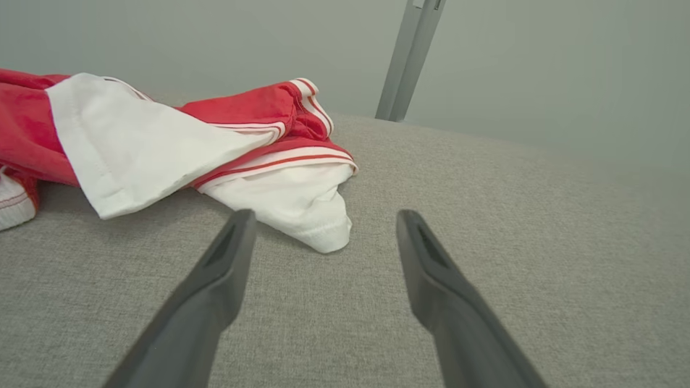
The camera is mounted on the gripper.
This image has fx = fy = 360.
Of the point at (633, 69) and the point at (220, 206), the one in front from the camera's view is the point at (220, 206).
The point at (211, 166) appears at a camera distance of 8.6 in.
In this image, the depth of the point at (297, 245) is roughly 8.9 in.
